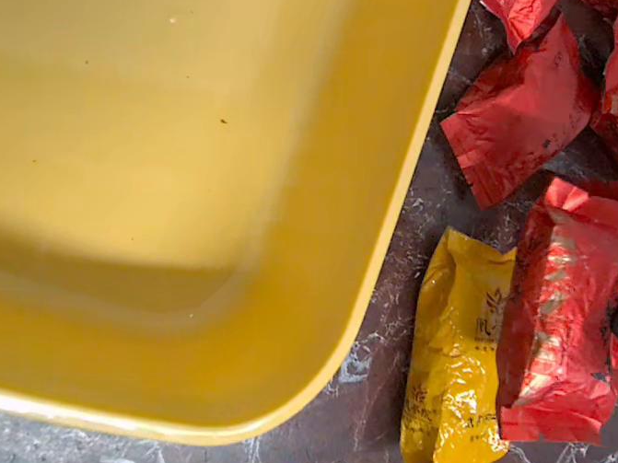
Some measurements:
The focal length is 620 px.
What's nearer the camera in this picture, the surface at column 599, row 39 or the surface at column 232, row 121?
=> The surface at column 232, row 121.
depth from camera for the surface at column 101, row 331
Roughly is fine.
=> 9 inches.
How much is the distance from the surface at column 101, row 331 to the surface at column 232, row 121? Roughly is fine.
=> 4 inches.
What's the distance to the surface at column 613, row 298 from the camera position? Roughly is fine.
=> 10 inches.
